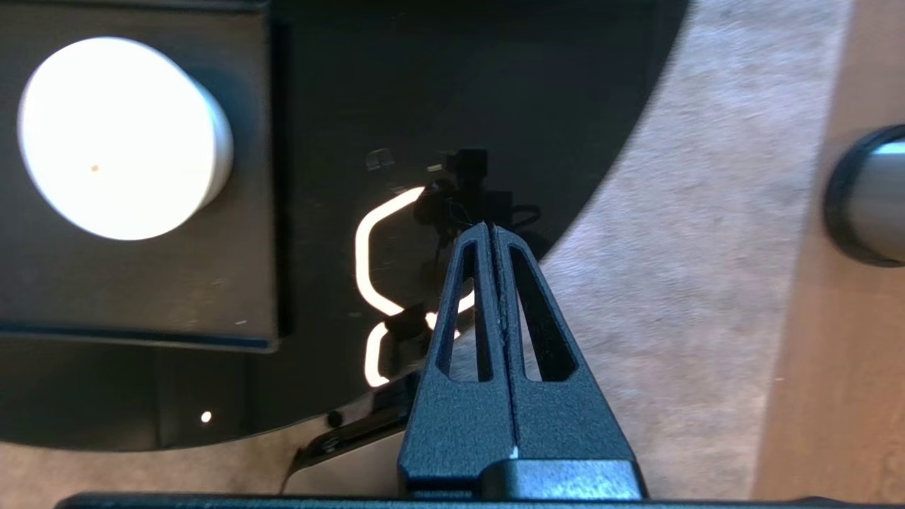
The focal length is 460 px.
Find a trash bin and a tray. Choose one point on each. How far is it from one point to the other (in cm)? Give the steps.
Trash bin: at (870, 194), depth: about 69.1 cm
Tray: at (141, 297), depth: about 34.7 cm
Difference in the image plane: about 88.9 cm
Depth difference = 69.1 - 34.7 = 34.4 cm
Total distance = sqrt(difference in the image plane^2 + depth difference^2) = sqrt(88.9^2 + 34.4^2) = 95.3 cm
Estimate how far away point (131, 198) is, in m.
0.285
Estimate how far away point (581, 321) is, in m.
0.802
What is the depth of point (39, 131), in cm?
27.7
